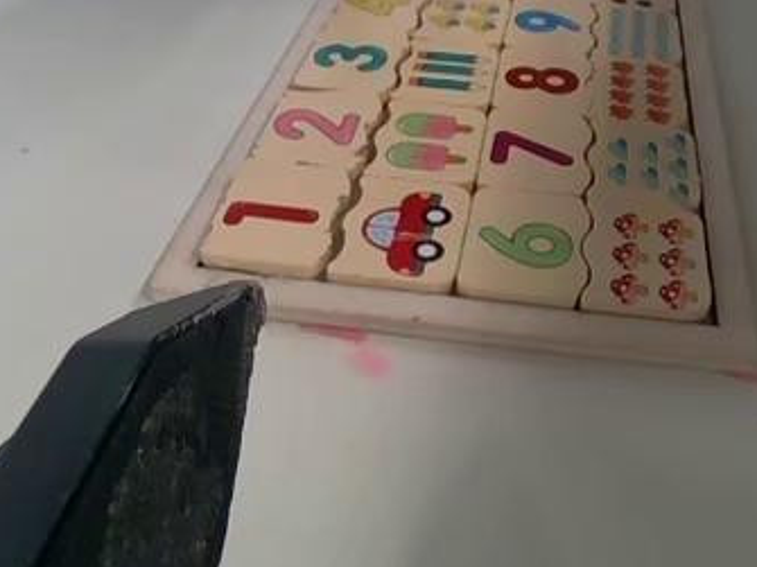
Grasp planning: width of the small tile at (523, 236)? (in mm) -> 26
